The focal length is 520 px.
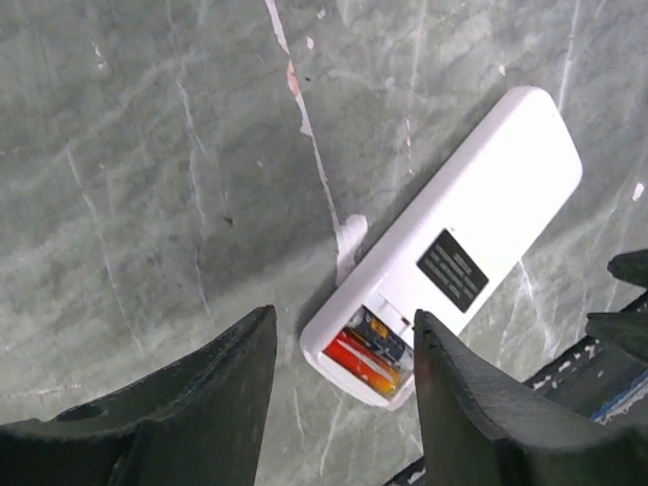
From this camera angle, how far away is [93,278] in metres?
0.15

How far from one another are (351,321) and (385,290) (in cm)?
1.6

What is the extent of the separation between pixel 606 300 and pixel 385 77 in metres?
0.20

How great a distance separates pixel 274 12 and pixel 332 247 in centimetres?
7.7

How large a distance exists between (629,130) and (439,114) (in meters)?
0.12

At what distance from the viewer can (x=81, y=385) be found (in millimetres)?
160

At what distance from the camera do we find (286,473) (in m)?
0.21

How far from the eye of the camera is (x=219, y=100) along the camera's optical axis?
0.499 ft

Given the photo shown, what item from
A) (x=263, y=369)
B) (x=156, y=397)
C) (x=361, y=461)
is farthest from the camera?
(x=361, y=461)

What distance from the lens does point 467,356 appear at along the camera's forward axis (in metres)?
0.10

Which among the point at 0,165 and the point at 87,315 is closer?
the point at 0,165

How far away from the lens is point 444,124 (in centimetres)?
19.1

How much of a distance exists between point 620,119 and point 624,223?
2.34 inches

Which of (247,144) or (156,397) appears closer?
(156,397)

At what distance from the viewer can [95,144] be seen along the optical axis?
5.57 inches

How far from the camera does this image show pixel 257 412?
125mm

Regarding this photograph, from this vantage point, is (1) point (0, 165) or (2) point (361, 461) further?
(2) point (361, 461)

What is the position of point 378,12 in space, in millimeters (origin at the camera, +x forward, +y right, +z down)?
(166, 17, -73)

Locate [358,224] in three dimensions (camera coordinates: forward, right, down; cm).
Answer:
(18.8, 1.3, -0.7)

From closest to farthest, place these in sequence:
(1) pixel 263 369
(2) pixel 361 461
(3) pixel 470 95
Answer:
(1) pixel 263 369, (3) pixel 470 95, (2) pixel 361 461

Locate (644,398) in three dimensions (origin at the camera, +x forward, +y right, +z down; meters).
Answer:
(0.331, 0.218, 0.106)

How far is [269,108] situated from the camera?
0.16 m
